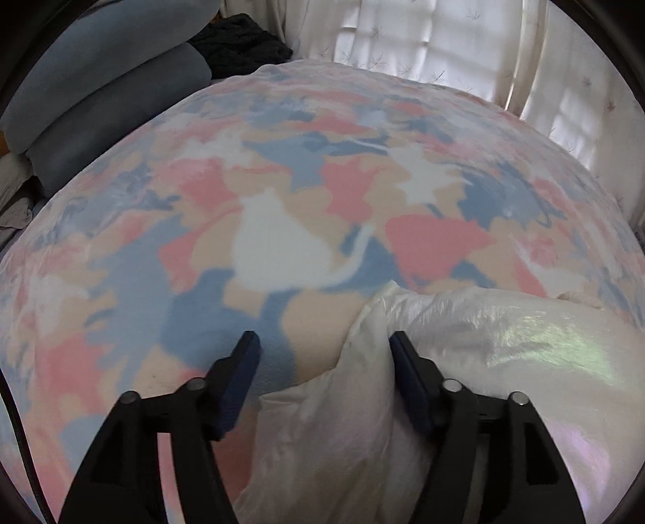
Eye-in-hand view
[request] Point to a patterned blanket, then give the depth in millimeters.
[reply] x=282, y=181, 243 millimeters
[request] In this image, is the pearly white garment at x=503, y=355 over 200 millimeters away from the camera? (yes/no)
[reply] no
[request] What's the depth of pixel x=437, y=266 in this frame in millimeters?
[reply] The depth is 186 millimeters.
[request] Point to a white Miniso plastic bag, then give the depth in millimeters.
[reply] This image doesn't seem to have a white Miniso plastic bag in it.
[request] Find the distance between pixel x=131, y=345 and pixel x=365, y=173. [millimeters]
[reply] About 272 millimeters apart.
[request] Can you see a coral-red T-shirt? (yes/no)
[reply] no
